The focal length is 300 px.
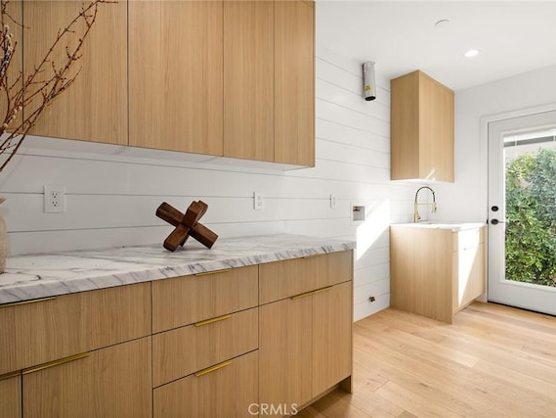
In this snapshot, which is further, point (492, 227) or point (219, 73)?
point (492, 227)

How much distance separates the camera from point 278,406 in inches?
57.0

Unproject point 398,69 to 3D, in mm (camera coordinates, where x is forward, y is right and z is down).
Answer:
(3039, 1201, -1400)

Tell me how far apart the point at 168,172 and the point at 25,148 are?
0.63m

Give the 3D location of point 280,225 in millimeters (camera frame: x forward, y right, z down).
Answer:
(2284, 21, 126)

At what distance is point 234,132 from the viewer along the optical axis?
1631mm

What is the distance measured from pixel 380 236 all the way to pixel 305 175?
1.25 meters

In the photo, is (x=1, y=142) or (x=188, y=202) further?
(x=188, y=202)

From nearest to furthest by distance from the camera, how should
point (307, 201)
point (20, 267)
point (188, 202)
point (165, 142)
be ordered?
point (20, 267)
point (165, 142)
point (188, 202)
point (307, 201)

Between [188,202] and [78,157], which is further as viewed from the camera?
[188,202]

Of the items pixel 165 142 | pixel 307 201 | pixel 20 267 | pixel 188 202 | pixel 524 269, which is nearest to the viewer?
pixel 20 267

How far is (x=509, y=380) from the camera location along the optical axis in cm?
195

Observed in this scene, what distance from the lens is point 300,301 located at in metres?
1.55

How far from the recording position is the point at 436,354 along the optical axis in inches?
88.9

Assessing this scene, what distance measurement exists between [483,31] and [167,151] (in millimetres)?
2621

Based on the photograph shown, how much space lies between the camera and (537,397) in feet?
5.84

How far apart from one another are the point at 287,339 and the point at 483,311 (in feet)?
8.95

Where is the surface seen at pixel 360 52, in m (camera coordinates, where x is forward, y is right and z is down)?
(2.71, 0.73, -1.40)

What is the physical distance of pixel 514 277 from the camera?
3311mm

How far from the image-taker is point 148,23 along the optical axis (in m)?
1.32

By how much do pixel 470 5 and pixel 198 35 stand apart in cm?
192

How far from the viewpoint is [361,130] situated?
298cm

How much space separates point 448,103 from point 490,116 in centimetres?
45
